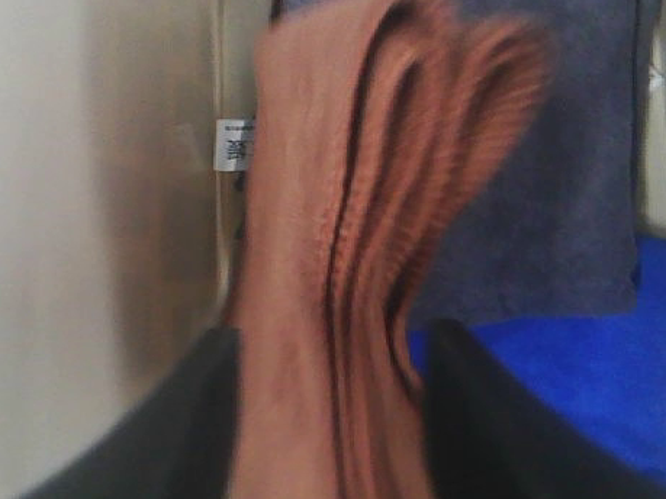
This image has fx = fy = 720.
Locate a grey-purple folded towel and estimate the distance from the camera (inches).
556,128, 11.9 inches

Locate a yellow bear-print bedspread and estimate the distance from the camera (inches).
This image doesn't seem to have a yellow bear-print bedspread in it.

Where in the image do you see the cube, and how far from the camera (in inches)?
I don't see the cube anywhere in the frame.

